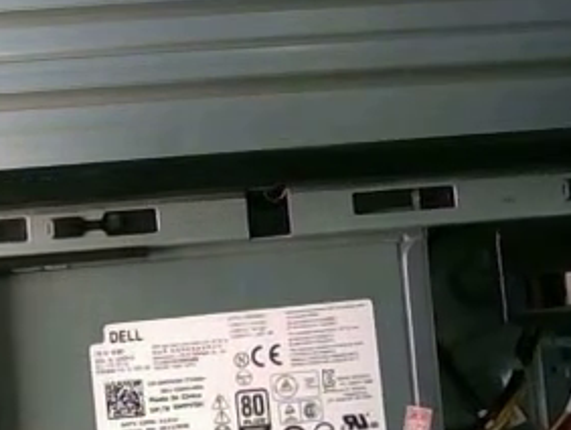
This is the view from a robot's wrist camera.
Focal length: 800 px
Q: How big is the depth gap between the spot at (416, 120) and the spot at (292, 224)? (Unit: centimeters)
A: About 19.1 centimeters.
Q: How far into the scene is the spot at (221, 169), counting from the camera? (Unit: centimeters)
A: About 21.0 centimeters.
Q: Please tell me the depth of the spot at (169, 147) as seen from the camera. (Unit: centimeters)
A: About 38.1 centimeters.
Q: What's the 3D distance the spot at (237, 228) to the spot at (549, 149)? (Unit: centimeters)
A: About 8.5 centimeters.
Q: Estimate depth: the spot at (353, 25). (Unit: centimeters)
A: About 40.7 centimeters.
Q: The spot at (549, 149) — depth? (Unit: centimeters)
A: About 22.8 centimeters.
